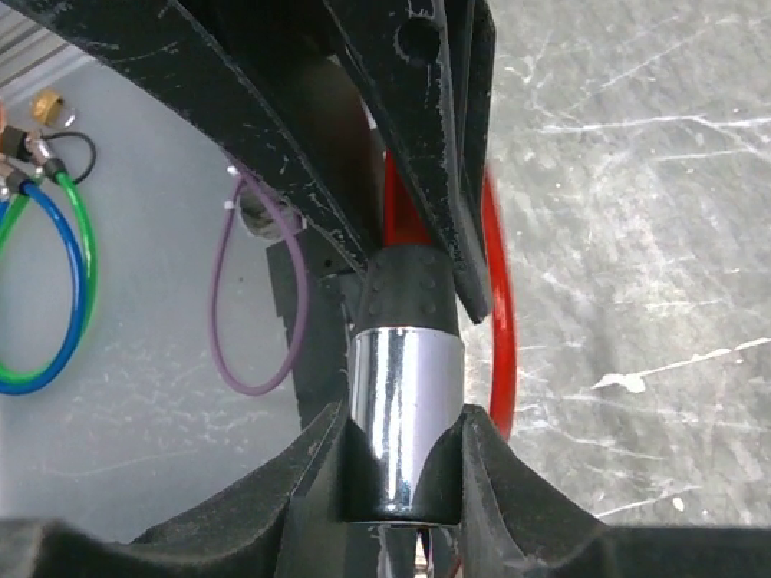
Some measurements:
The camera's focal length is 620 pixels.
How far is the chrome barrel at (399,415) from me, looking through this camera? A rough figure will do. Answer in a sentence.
The distance between the lens and the chrome barrel at (399,415) is 12 centimetres.
